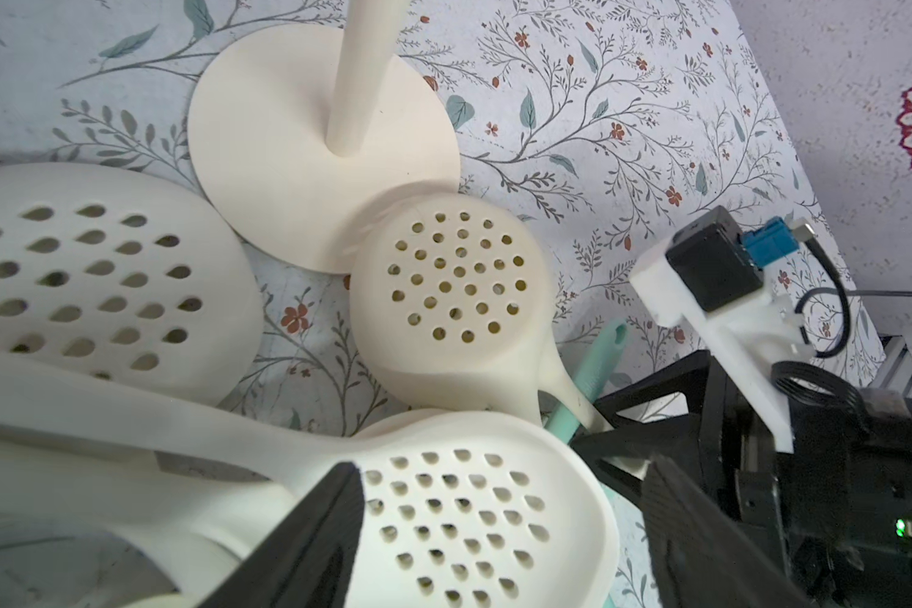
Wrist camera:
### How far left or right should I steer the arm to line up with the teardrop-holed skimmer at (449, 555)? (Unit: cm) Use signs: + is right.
-2.6

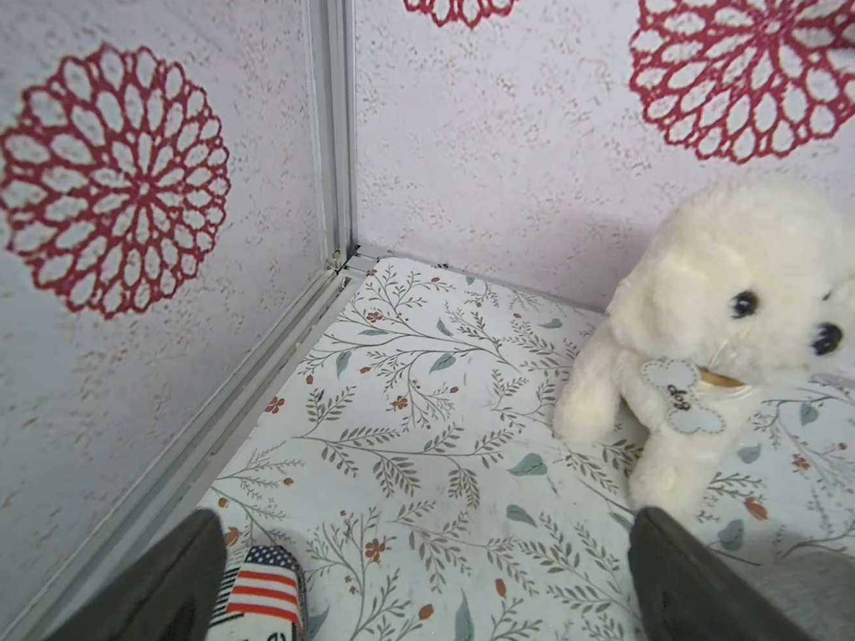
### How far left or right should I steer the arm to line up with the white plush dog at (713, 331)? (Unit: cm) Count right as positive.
14.4

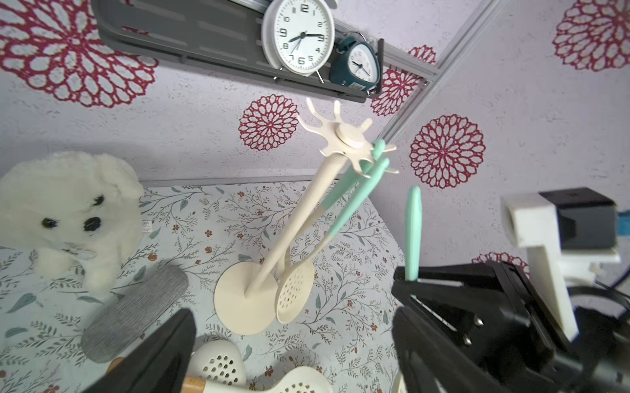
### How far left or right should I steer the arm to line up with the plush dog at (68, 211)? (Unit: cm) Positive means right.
-27.5

